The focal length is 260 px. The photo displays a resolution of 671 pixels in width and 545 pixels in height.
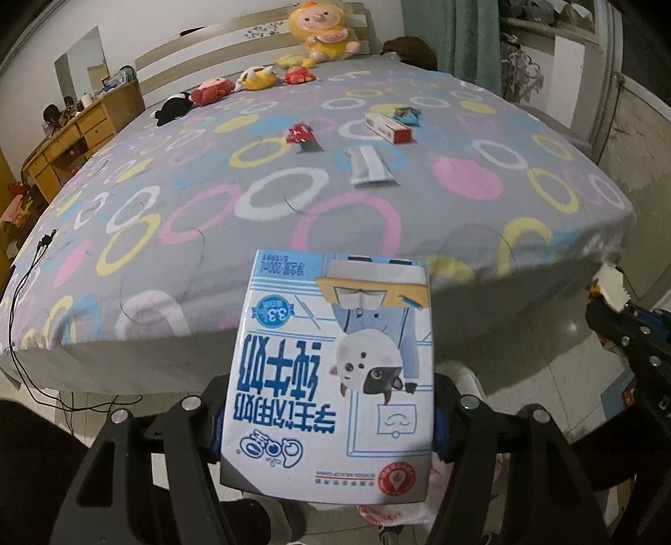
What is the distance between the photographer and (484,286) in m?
0.240

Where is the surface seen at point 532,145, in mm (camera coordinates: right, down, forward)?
(400, -263, 376)

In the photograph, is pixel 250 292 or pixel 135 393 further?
pixel 135 393

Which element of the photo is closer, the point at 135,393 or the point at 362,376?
the point at 362,376

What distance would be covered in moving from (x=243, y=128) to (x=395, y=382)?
0.576m

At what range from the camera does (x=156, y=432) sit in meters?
0.056

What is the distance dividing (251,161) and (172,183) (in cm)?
13.9

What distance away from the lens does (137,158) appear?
52.5 cm

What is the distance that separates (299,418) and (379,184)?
258mm

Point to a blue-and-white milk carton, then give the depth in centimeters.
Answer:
[333,373], 7.4 centimeters

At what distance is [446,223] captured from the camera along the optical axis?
238 mm

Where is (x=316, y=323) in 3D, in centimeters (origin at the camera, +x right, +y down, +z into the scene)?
(-0.6, 1.6, 8.2)

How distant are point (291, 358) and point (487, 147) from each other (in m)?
0.452

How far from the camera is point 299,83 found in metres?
0.807

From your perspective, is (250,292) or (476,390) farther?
(476,390)

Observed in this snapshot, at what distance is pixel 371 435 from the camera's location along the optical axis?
0.210 ft

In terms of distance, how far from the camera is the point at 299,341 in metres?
0.079

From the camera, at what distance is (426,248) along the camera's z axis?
227 millimetres
